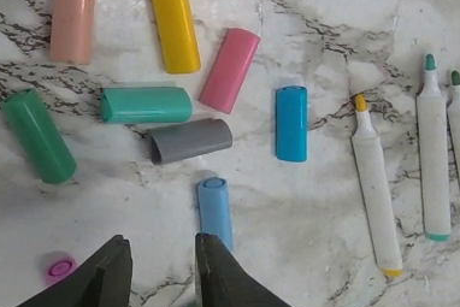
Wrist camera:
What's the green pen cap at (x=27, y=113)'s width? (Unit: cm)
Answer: 1.2 cm.
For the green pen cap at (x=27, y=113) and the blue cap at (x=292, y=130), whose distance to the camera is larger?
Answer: The blue cap.
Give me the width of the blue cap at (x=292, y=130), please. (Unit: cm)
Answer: 1.3 cm.
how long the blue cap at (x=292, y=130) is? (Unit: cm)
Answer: 3.2 cm.
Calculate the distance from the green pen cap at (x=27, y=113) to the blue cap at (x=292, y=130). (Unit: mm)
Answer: 106 mm.
